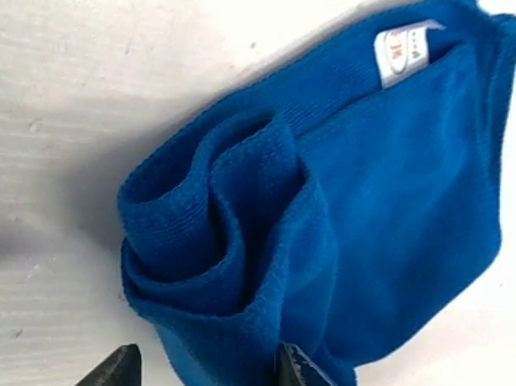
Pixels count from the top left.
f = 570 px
the small white tag separation from fingertips (metres):
0.14
the royal blue towel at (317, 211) L/R of the fingertips:
right
the royal blue towel camera distance (metres):
0.19
